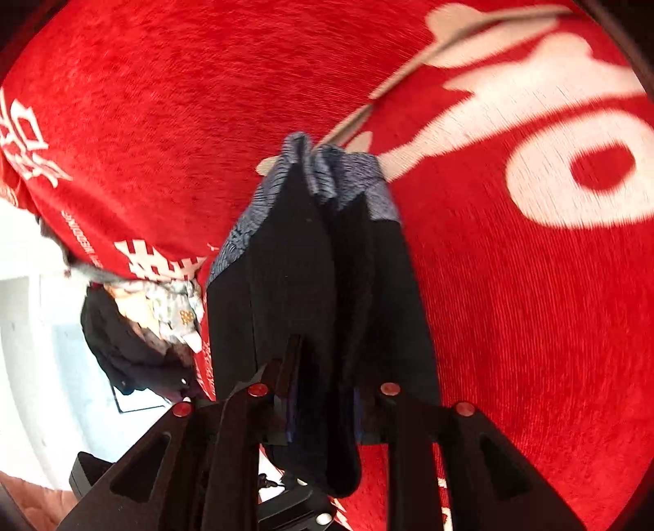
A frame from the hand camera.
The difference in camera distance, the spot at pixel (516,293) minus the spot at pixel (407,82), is -4.7 cm.
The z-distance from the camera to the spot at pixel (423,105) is 13.6 cm.
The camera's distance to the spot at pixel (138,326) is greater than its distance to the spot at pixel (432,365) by 62.3 cm.
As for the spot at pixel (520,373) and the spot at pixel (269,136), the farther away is the spot at pixel (269,136).
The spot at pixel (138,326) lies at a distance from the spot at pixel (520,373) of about 102.8 cm.
